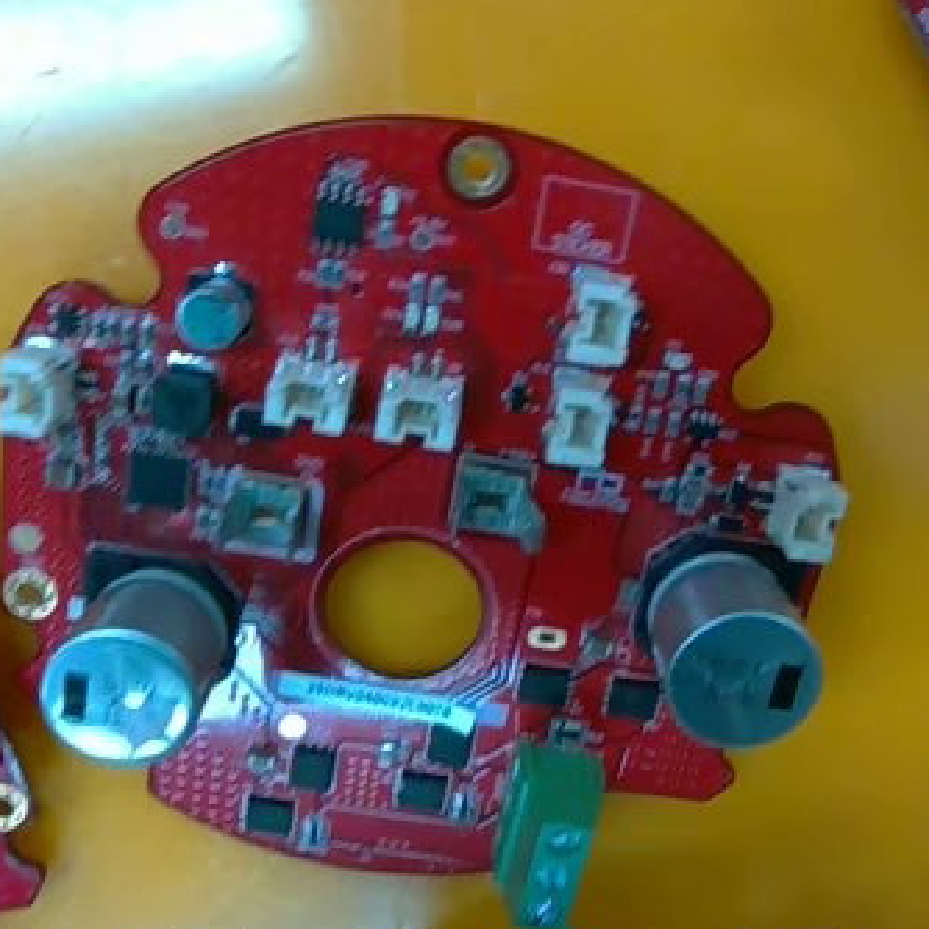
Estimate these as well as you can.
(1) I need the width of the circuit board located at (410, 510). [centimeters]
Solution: About 9.1 cm
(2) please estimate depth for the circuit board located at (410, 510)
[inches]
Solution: About 4.7 in
